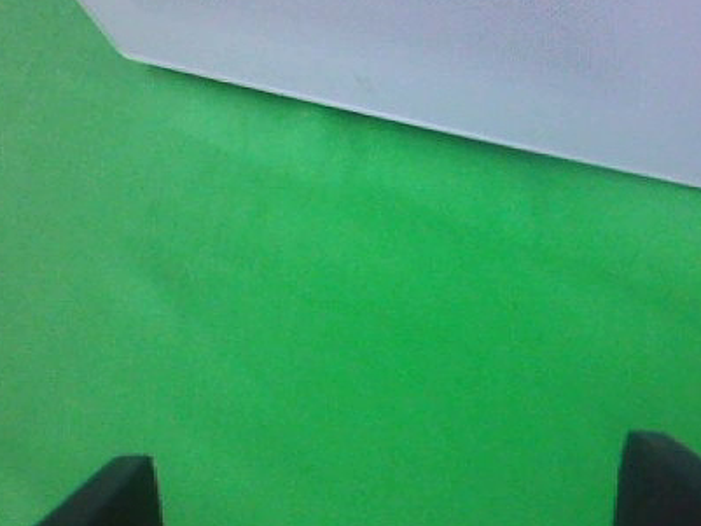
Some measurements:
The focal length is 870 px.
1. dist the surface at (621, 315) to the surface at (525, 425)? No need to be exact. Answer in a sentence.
The direct distance between the surface at (621, 315) and the surface at (525, 425) works out to 6 cm.
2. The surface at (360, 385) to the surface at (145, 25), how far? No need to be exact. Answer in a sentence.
The surface at (360, 385) and the surface at (145, 25) sit about 22 cm from each other.
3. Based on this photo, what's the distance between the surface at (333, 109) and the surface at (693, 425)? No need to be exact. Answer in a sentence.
The distance from the surface at (333, 109) to the surface at (693, 425) is 24 cm.
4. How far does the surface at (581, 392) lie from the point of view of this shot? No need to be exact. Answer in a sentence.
In this image, the depth of the surface at (581, 392) is roughly 35 cm.
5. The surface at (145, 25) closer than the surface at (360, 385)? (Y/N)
N
